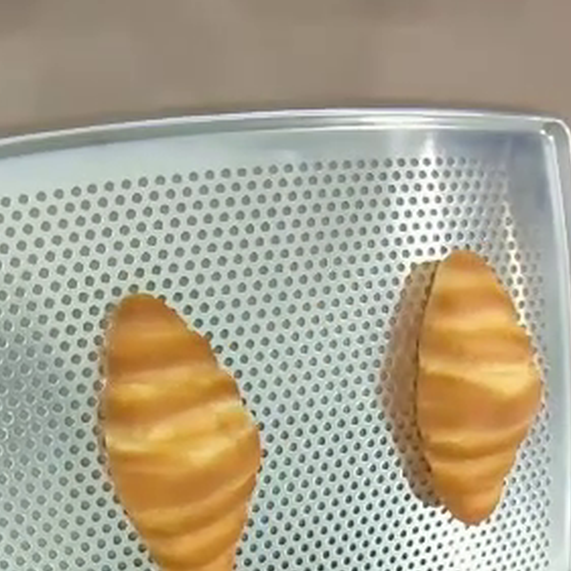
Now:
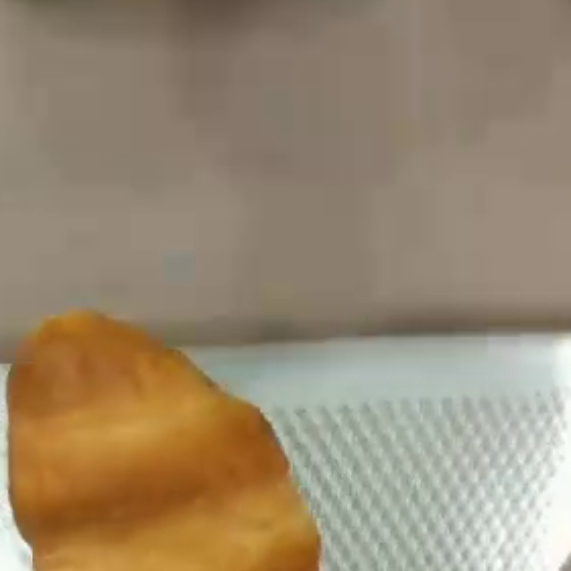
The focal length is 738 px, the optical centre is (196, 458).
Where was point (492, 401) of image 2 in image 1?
[277, 166]
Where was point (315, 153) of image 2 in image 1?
[114, 0]
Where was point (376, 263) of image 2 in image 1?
[168, 70]
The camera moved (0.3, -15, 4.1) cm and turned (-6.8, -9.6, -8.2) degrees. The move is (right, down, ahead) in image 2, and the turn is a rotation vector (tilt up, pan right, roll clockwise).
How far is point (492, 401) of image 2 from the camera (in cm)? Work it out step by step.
Match in image 1: (277, 166)
Lens distortion: too large to triangulate
Depth by eye ≈ 27.2 cm
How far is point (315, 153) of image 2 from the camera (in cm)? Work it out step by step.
Match in image 1: (114, 0)
Lens distortion: too large to triangulate
Depth by eye ≈ 23.7 cm
